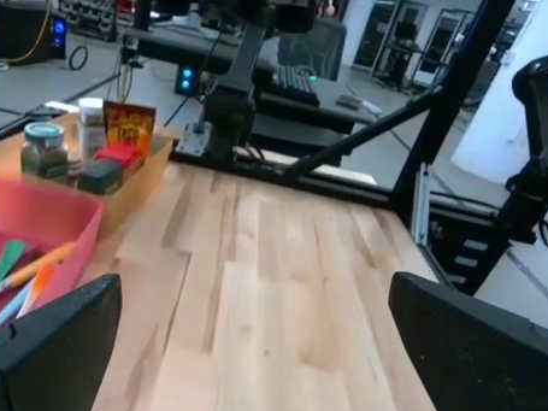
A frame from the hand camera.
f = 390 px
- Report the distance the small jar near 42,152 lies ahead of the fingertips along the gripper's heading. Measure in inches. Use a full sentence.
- Along where the gripper points, the separation between its tips and the small jar near 42,152 is 14 inches.
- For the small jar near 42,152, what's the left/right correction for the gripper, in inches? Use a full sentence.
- The lateral shift required before the jaws line up with the small jar near 42,152 is 9 inches to the left.
